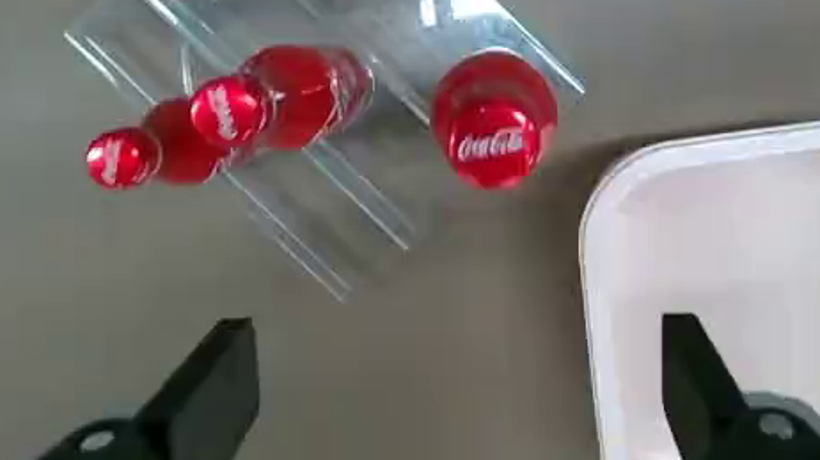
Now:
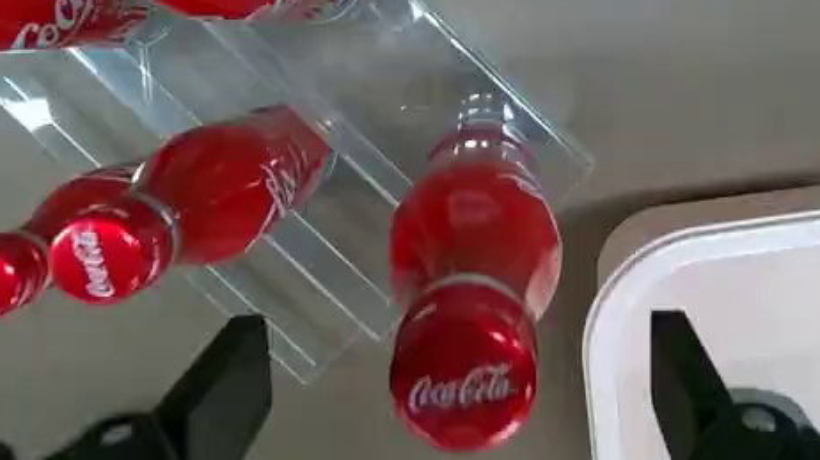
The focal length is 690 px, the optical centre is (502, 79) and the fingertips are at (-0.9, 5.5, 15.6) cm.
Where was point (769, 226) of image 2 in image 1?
[739, 138]
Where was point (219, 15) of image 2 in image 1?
out of view
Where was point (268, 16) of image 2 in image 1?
out of view
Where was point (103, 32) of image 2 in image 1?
out of view
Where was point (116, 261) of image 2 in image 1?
[239, 114]
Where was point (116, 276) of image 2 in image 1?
[239, 123]
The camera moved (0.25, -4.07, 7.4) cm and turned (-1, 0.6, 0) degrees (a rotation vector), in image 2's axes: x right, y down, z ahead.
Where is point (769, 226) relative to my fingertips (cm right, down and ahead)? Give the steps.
In image 1: (739, 138)
Lens distortion: small
Corrected for the turn = (739, 138) rotated by (1, -0.6, 0) degrees = (731, 126)
Shift in y = 126 - 226 = -100 px
Pixels from centre = 126 - 79 = 47 px
Depth = (focal length × move down - pixels from centre × move ahead) / shift = (690 × (-4.07) - 47 × 7.4) / (-100) = (-2808.3 - 347.8) / (-100) = -3156.1 / (-100) = 31.6 cm
Right of the camera = (x - centre x) × depth / focal length = (769 - 502) × 31.6 / 690 = 12.2 cm
Down from the camera = (y - centre y) × depth / focal length = (226 - 79) × 31.6 / 690 = 6.7 cm
From the fingertips = (right, down, depth) - fingertips = (12.2, 6.7, 31.6) - (-0.9, 5.5, 15.6) = (13.1, 1.2, 16.0) cm
Is that point where the fingertips would close? no
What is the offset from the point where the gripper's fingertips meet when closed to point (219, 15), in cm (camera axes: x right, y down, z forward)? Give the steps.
In image 1: out of view, so can't triangulate
Depth by eye ≈ 19.0 cm
Right of the camera = (x - centre x) × depth / focal length = (219 - 502) × 19.0 / 690 = -7.8 cm
Down from the camera = (y - centre y) × depth / focal length = (15 - 79) × 19.0 / 690 = -1.8 cm
From the fingertips = (right, down, depth) - fingertips = (-7.8, -1.8, 19.0) - (-0.9, 5.5, 15.6) = (-6.9, -7.3, 3.4) cm
Is that point where the fingertips would close? no
